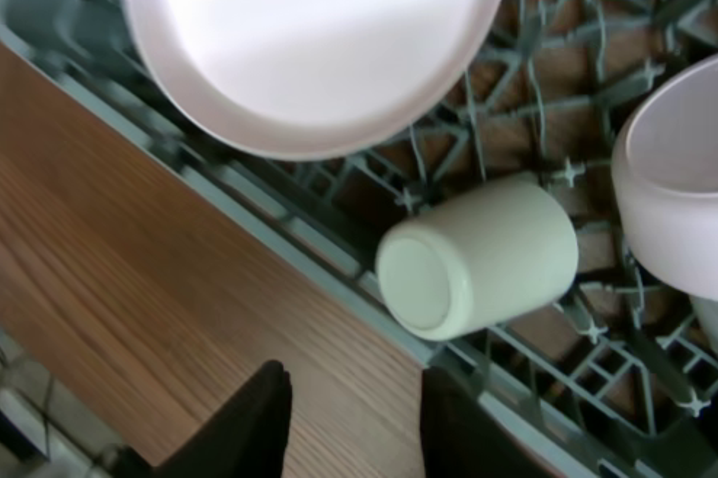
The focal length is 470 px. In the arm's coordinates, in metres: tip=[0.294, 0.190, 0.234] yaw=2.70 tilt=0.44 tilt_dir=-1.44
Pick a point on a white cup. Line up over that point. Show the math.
White cup: at (478, 259)
Going straight down, the gripper lands at: (420, 270)
Error right in the picture ≈ 0.025 m
Error up in the picture ≈ 0.005 m
Picture right, in the arm's axes = (cos(yaw), sin(yaw)) = (cos(2.70), sin(2.70)) = (-0.904, 0.427)
Picture up, in the arm's axes = (-sin(yaw), cos(yaw)) = (-0.427, -0.904)
Move = error right · picture right + error up · picture up = 0.025 · (-0.904, 0.427) + 0.005 · (-0.427, -0.904) = (-0.025, 0.006) m
Target = tip + move = (0.294, 0.190) + (-0.025, 0.006) = (0.269, 0.196) m
Length of the move = √((-0.025)² + 0.006²) = 0.026 m
Lined up before moving (within 0.02 m)? 0.026 ≥ 0.02, so no
